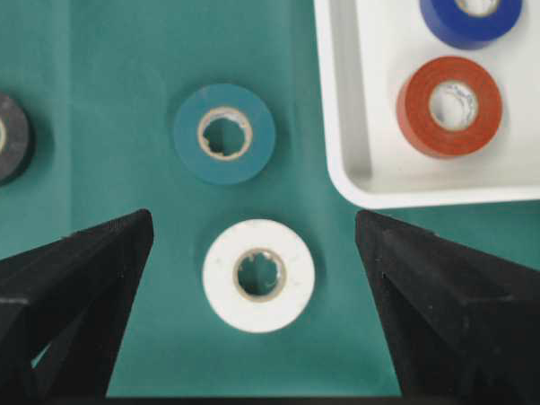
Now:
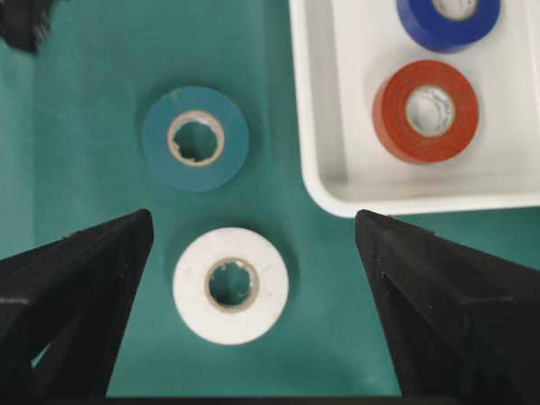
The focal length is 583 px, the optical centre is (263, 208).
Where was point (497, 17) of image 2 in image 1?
[519, 13]
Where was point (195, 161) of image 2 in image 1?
[224, 155]
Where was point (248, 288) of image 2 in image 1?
[276, 279]
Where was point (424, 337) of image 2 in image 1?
on the gripper
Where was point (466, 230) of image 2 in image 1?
[490, 222]
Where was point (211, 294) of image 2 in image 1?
[239, 284]
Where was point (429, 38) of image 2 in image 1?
[451, 34]
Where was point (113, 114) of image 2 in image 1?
[145, 111]
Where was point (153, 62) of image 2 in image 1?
[183, 61]
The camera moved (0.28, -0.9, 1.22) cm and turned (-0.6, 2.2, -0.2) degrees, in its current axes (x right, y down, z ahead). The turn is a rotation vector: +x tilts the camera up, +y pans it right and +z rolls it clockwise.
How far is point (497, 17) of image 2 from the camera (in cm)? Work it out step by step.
Match in image 1: (519, 13)
Lens distortion: small
With the camera's turn undone = (519, 13) rotated by (0.6, -2.2, 0.2) degrees = (494, 10)
Parallax in y = 10 - 17 = -7 px, too small to triangulate
Depth ~ 42.4 cm
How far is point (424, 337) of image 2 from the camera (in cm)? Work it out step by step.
Match in image 1: it moves with the camera, so can't triangulate
Depth ~ 12.2 cm
